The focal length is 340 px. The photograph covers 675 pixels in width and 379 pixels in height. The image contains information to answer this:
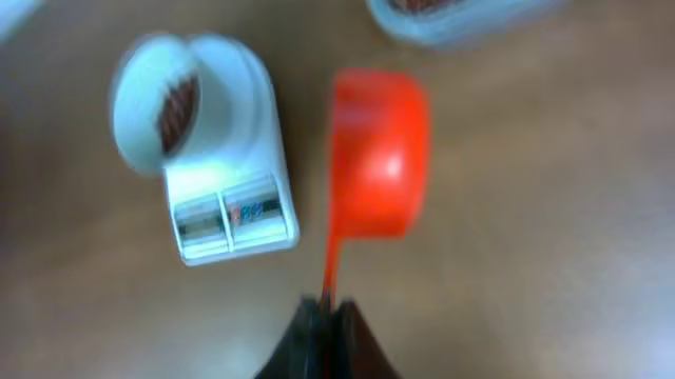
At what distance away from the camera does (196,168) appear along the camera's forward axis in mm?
348

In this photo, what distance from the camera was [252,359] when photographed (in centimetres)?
34.8

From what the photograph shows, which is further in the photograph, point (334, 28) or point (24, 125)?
point (24, 125)

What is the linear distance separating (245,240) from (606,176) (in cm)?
30.0

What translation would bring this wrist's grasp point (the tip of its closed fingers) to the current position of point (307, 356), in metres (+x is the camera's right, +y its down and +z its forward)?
(-0.005, -0.005, -0.033)

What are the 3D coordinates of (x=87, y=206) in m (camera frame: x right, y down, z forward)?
(-0.360, 0.026, 0.494)

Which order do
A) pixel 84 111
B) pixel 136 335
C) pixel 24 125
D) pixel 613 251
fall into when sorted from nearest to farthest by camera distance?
pixel 613 251, pixel 136 335, pixel 84 111, pixel 24 125

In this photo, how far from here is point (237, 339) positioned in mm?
358

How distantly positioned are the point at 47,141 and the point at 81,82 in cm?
12.3

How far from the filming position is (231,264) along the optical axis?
1.203ft

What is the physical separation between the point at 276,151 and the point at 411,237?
5.73 inches

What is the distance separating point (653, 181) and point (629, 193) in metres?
0.014

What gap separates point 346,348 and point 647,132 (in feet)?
0.857

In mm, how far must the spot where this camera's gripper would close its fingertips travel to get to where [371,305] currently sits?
213

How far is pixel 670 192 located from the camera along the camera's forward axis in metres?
0.212

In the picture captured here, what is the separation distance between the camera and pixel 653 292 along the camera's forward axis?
0.213 m

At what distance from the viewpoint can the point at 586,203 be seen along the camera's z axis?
231 mm

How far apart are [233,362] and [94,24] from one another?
0.525 meters

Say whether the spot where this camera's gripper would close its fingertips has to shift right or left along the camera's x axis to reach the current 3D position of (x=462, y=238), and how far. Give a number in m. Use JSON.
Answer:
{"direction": "right", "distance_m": 0.099}

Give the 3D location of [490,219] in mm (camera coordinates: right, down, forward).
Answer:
(118, 23, 257)

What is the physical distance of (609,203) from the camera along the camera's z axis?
0.225 metres

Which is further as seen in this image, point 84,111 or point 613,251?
point 84,111

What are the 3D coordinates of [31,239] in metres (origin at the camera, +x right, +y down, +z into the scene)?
(-0.500, 0.083, 0.559)

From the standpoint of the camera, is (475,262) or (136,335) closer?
(475,262)

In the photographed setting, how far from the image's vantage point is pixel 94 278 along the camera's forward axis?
476 mm

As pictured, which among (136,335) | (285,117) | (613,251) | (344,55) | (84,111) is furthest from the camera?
(84,111)

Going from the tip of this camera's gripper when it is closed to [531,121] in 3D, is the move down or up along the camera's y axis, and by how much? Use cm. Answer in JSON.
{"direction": "up", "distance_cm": 8.4}
